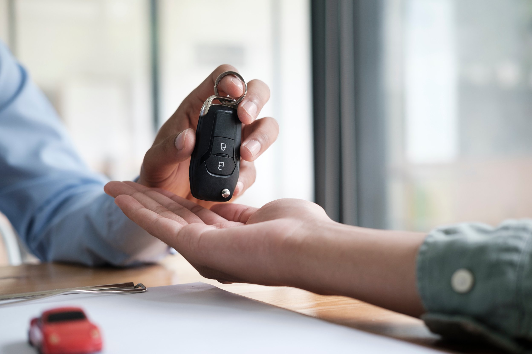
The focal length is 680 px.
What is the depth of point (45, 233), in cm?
69.4
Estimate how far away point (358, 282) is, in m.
0.368
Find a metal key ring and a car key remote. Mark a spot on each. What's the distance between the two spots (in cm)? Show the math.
Metal key ring: pixel (238, 77), depth: about 52.8 cm
Car key remote: pixel (217, 147), depth: about 49.1 cm
Gap in the image plane: about 5.8 cm
Depth gap = 52.8 - 49.1 = 3.7 cm
Distance = sqrt(gap in the image plane^2 + depth gap^2) = sqrt(5.8^2 + 3.7^2) = 6.9 cm
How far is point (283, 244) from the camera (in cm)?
39.5
